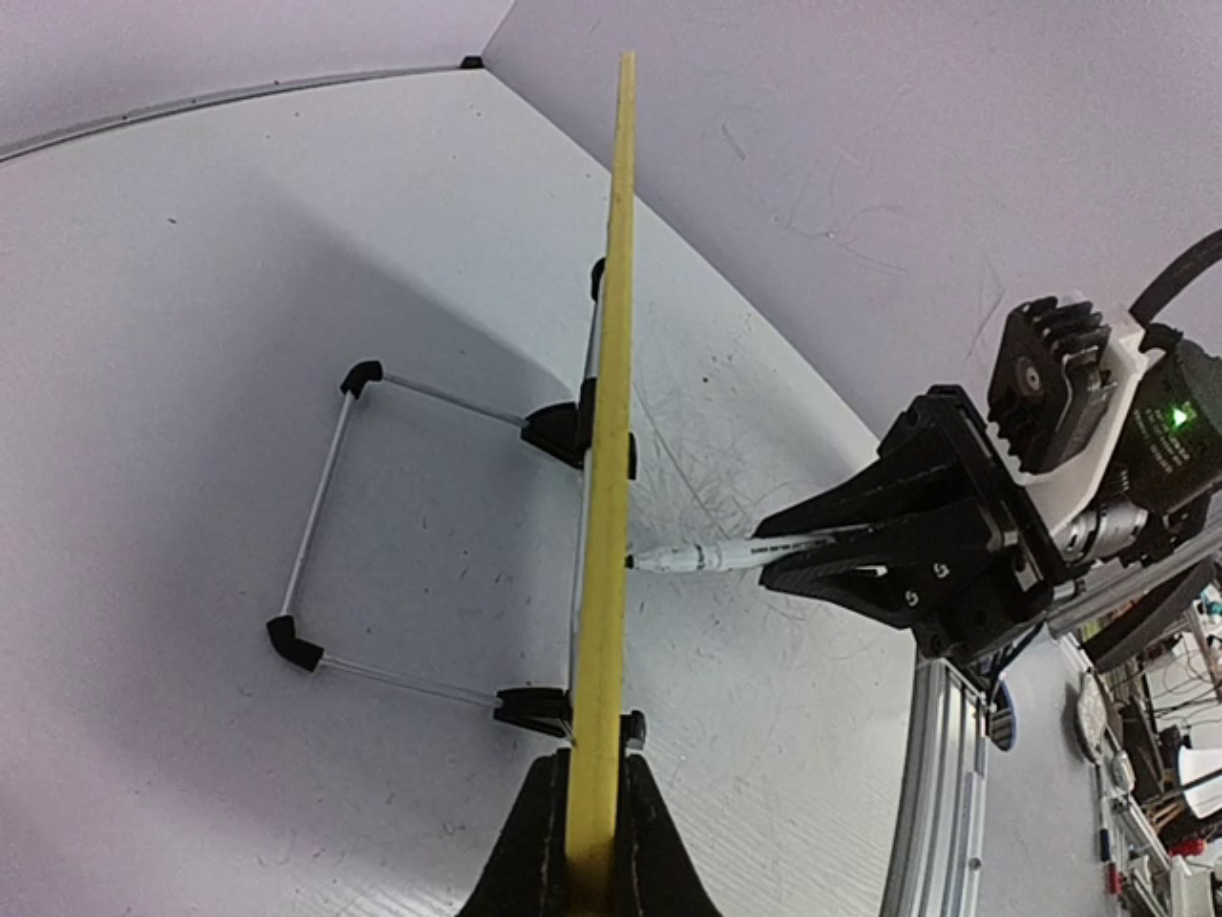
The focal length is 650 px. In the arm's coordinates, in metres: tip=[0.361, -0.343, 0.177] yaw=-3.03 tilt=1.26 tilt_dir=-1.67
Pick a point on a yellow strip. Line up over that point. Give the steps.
Yellow strip: at (600, 644)
Going straight down, the gripper lands at: (342, 847)
Gap right in the image ≈ -0.014 m, after correcting for the viewing angle (in raw pixels, the point is right of the landing spot)
Gap up in the image ≈ 0.012 m
Image right, in the arm's axes = (cos(yaw), sin(yaw)) = (cos(-3.03), sin(-3.03)) = (-0.994, -0.111)
Image up, in the arm's axes = (-sin(yaw), cos(yaw)) = (0.111, -0.994)
Move = gap right · image right + gap up · image up = -0.014 · (-0.994, -0.111) + 0.012 · (0.111, -0.994) = (0.015, -0.010) m
Goal = tip + move = (0.361, -0.343) + (0.015, -0.010) = (0.376, -0.353) m
Length of the move = √(0.015² + (-0.010)²) = 0.018 m
Already lined up (within 0.02 m)? 0.018 < 0.02, so yes
